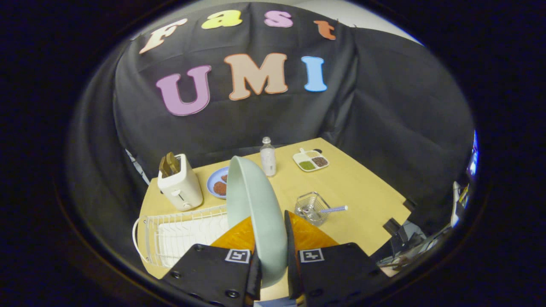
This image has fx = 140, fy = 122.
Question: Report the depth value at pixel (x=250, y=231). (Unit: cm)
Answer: 9.5 centimetres.

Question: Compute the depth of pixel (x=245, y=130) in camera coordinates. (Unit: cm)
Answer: 82.4 centimetres.

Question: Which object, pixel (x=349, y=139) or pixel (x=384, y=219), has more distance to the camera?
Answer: Pixel (x=349, y=139).

